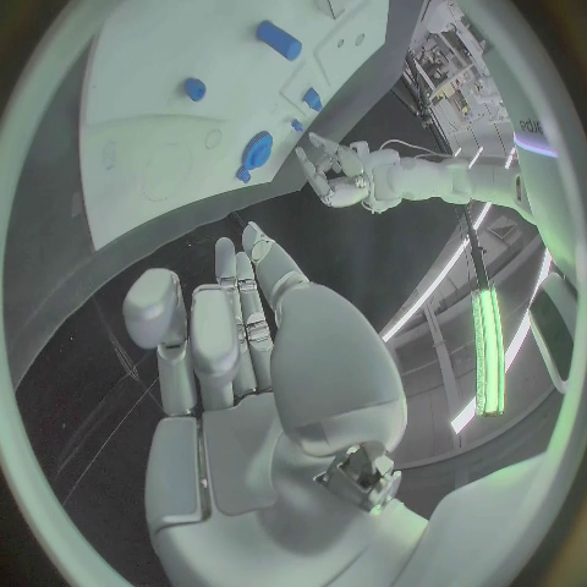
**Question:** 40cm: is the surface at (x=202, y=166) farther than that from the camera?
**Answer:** No.

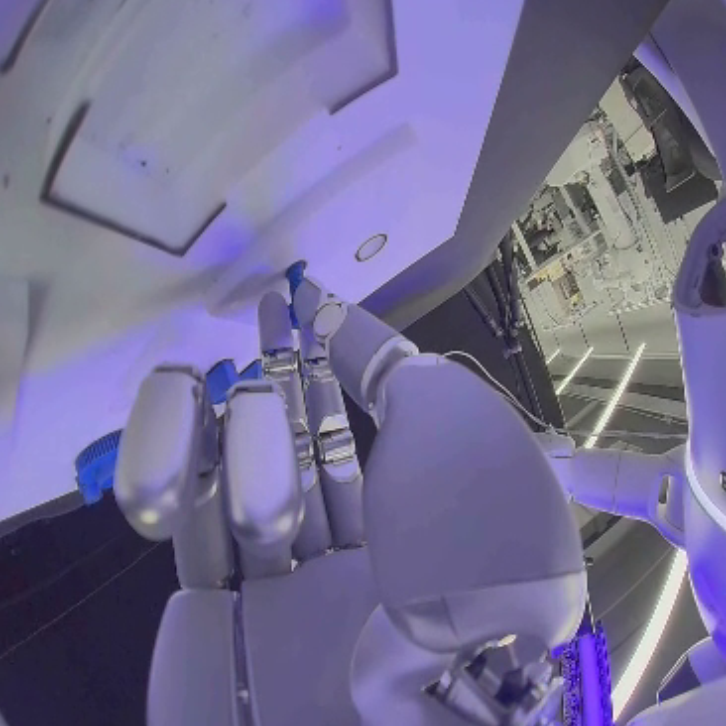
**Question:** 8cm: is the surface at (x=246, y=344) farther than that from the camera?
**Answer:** Yes.

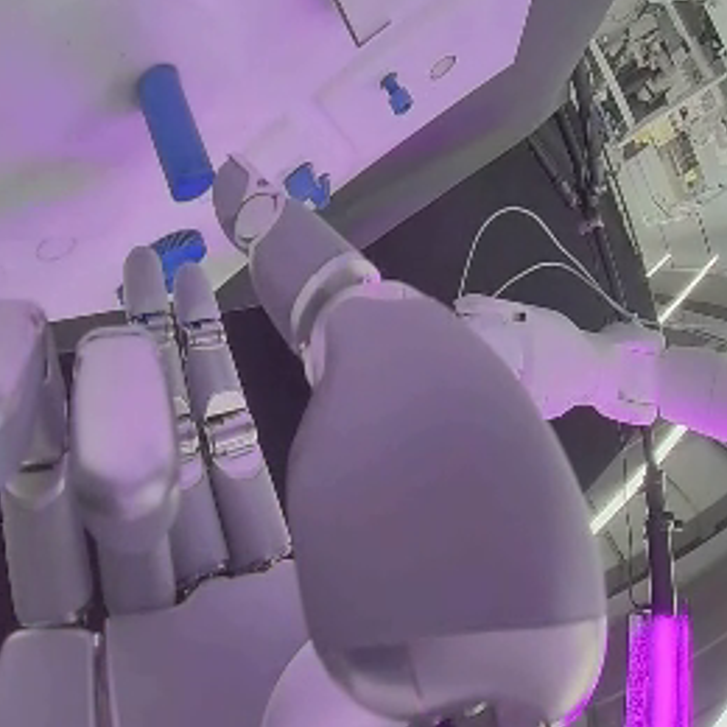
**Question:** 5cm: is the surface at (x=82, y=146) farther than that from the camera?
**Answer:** Yes.

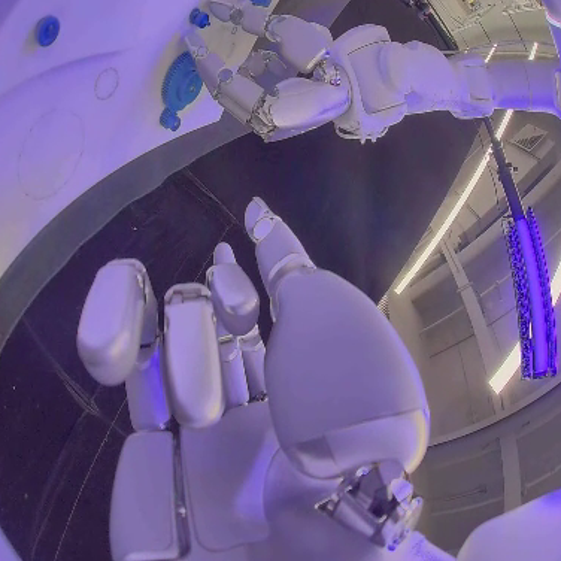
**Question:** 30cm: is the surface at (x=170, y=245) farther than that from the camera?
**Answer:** Yes.

